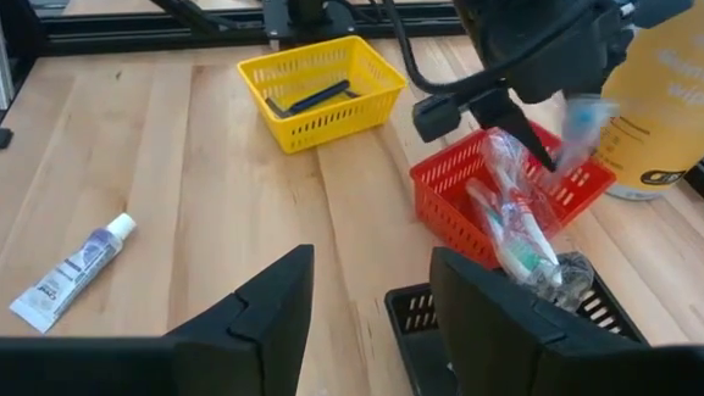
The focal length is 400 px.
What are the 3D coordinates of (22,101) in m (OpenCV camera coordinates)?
(-0.378, -0.111, 0.441)

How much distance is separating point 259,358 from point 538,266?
227mm

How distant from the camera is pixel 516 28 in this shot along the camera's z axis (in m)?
0.233

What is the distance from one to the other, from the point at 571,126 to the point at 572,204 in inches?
3.15

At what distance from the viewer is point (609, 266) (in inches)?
13.97

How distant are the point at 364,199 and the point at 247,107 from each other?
188mm

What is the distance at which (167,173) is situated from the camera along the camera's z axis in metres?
0.387

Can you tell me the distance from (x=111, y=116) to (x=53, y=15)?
0.228m

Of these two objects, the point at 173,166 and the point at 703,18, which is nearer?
the point at 703,18

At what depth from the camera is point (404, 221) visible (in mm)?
370

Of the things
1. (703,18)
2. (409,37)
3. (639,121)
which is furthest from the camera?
(409,37)

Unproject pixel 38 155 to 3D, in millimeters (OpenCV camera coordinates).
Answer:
(-317, -43, 391)

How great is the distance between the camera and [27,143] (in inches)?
15.78

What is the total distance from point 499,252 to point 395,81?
0.232 m

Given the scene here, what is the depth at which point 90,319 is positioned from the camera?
289 millimetres

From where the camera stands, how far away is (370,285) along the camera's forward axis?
325 millimetres

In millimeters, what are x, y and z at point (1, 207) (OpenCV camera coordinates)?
(-315, 9, 346)

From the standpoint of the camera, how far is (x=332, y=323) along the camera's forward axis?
30.3 cm

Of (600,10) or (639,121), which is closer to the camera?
(600,10)

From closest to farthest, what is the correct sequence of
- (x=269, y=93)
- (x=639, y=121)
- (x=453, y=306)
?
(x=453, y=306) → (x=639, y=121) → (x=269, y=93)

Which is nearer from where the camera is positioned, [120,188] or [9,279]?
[9,279]

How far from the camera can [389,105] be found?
433 millimetres

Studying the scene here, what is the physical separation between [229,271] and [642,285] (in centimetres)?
35.0
